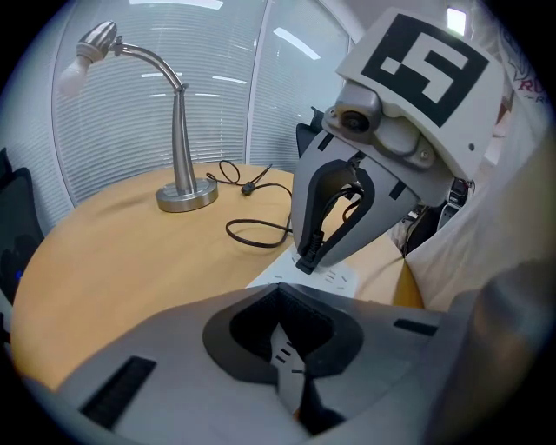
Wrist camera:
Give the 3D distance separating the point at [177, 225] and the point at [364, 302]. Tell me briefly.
Just about 10.5 inches.

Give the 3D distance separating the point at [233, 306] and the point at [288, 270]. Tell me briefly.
Just about 2.9 inches.

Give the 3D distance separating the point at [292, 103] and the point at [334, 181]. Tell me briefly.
Just about 43.1 inches.

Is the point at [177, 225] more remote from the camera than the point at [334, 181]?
Yes.

